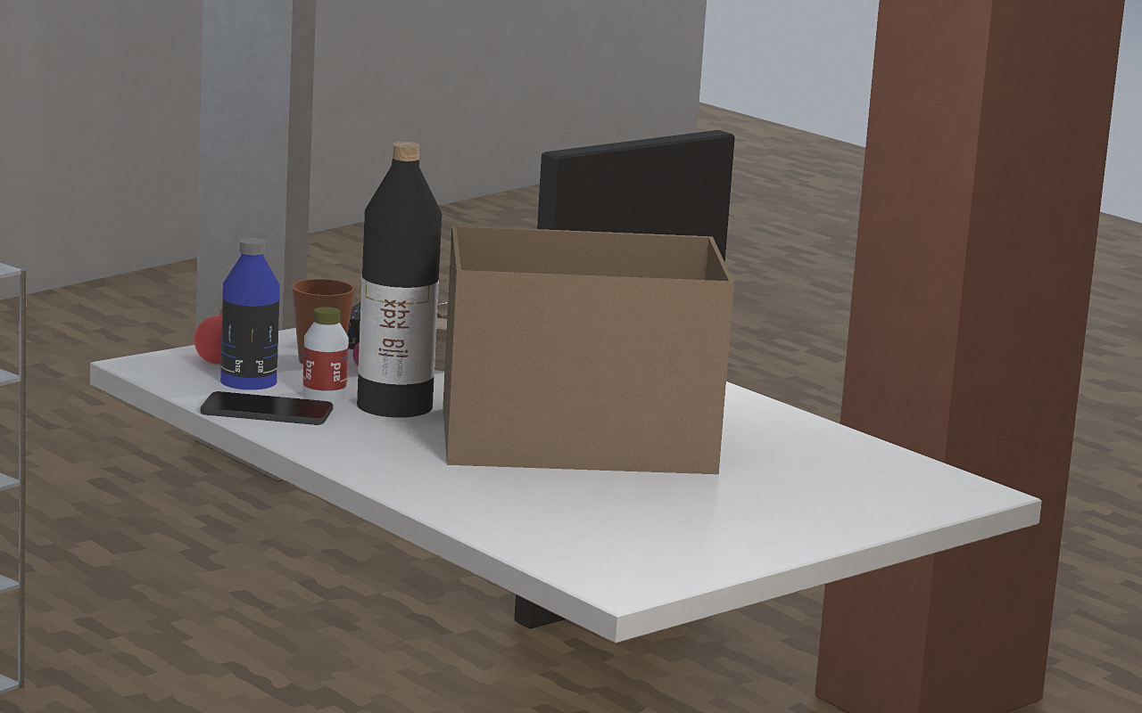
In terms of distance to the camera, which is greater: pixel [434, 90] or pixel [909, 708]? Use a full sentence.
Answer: Comparing pixel [909, 708] and pixel [434, 90], the more distant object is pixel [434, 90].
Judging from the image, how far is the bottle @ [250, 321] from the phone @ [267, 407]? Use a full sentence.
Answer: The Euclidean distance from the bottle @ [250, 321] to the phone @ [267, 407] measures 12 cm.
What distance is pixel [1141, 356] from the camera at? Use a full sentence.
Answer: Along the camera's viewing axis, pixel [1141, 356] is 664 cm out.
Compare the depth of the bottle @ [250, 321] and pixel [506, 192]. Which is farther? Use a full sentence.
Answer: Of the bottle @ [250, 321] and pixel [506, 192], the more remote from the camera is pixel [506, 192].
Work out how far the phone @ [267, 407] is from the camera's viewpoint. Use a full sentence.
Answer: The depth at the phone @ [267, 407] is 316 cm.
